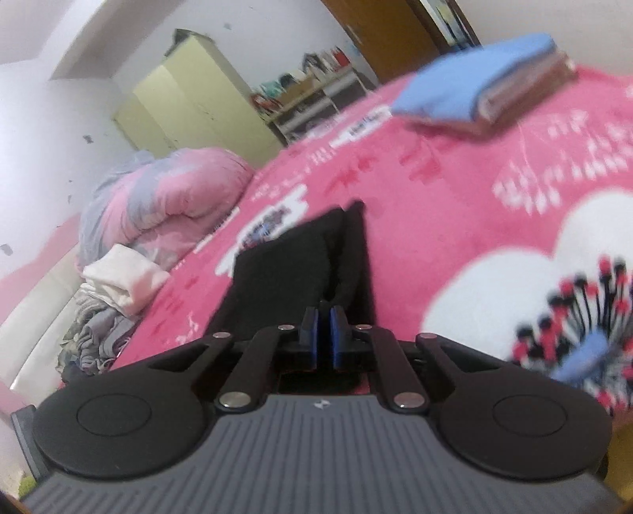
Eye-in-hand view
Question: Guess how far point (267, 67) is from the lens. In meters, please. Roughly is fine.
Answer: 2.23 m

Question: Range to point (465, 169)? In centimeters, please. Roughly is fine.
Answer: 30 cm

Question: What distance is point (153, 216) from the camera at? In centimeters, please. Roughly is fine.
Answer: 88 cm

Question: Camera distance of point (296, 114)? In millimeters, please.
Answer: 2176 mm

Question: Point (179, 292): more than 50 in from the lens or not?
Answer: no

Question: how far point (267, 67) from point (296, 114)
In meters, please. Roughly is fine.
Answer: 0.60 m

